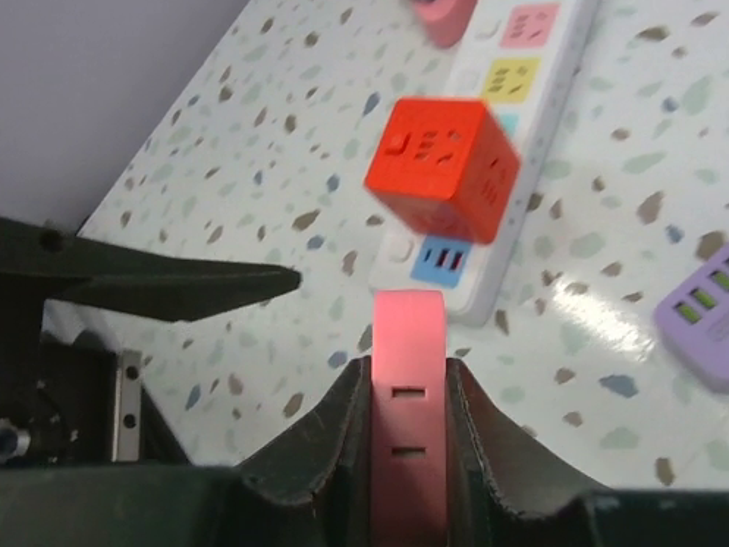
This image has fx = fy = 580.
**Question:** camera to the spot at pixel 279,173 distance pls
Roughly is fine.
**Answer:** 51 centimeters

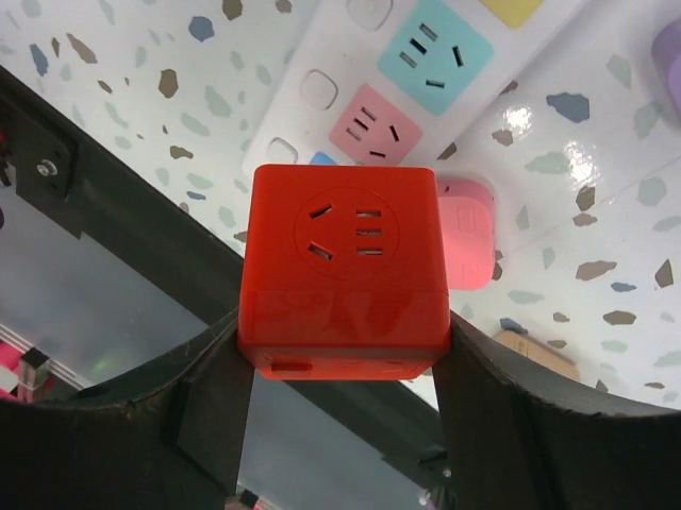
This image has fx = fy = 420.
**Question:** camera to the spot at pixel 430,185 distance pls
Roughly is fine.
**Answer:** 14 centimeters

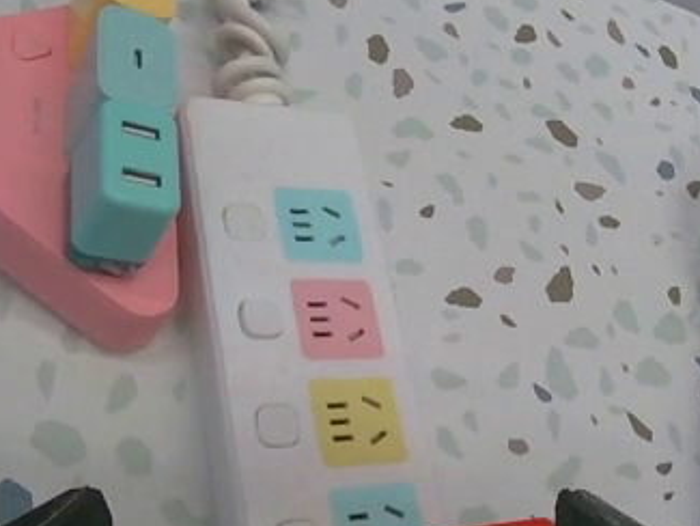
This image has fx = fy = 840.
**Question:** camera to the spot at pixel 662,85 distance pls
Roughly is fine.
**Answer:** 54 centimeters

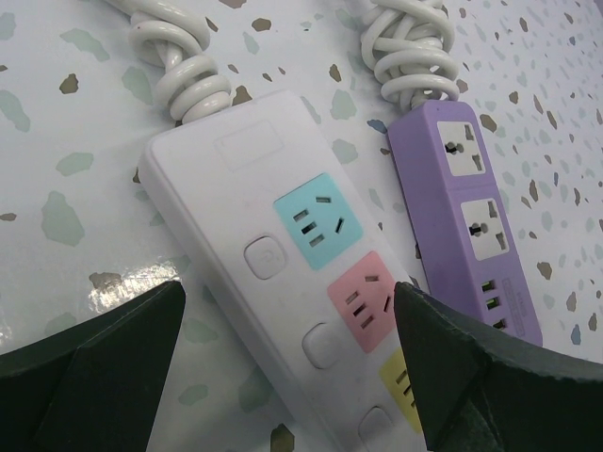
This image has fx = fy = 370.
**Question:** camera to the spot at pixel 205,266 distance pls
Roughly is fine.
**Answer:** 14 centimeters

